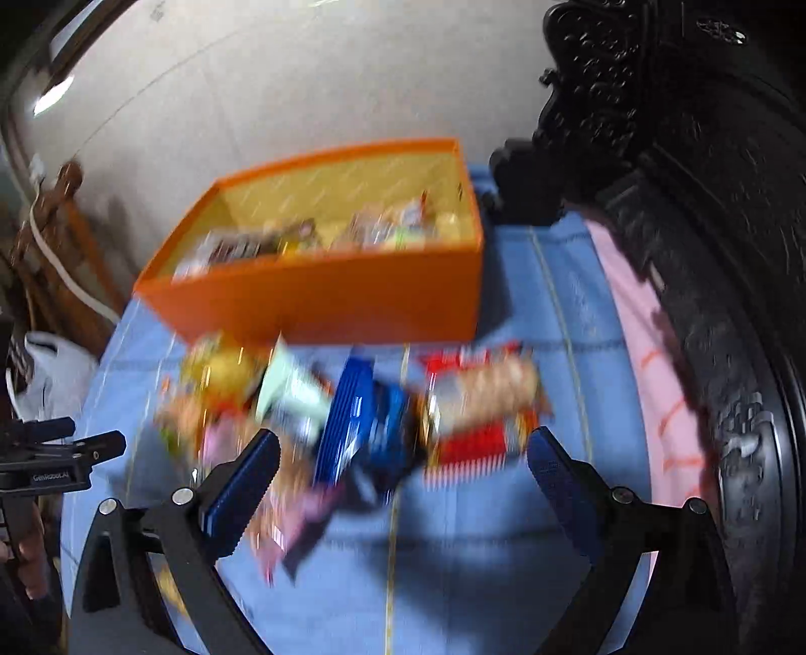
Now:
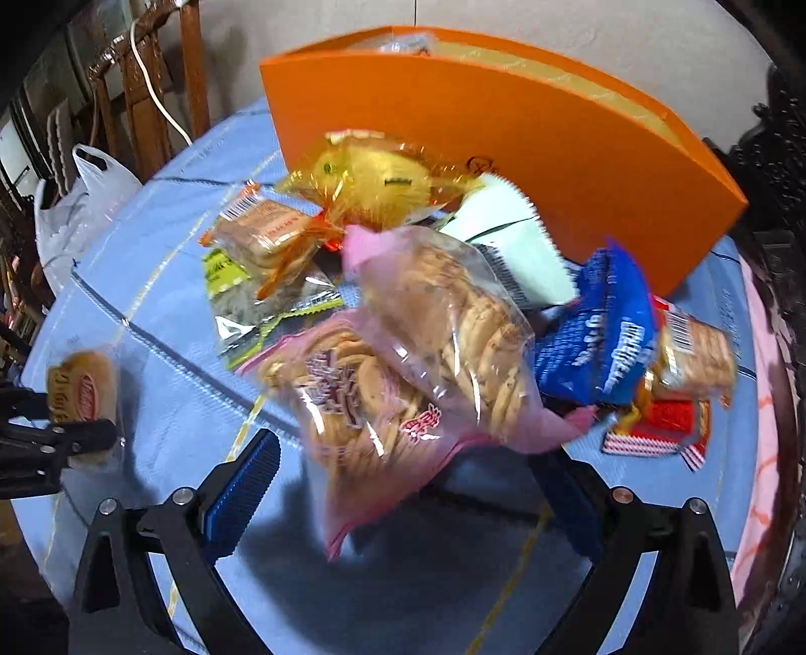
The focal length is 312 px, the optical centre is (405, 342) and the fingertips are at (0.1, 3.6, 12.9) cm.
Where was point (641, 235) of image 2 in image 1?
[424, 310]
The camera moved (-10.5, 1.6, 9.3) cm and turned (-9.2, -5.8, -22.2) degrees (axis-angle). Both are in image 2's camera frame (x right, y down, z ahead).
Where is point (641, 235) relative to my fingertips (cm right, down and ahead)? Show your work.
In image 1: (424, 310)
Lens distortion: too large to triangulate
Depth by eye ≈ 14.4 cm
Right of the camera ≈ 14.7 cm
Down from the camera ≈ -6.7 cm
From the fingertips = (right, down, depth) - fingertips = (14.7, -6.7, 14.4) - (0.1, 3.6, 12.9) = (14.6, -10.3, 1.5) cm
Is that point where the fingertips would close? no
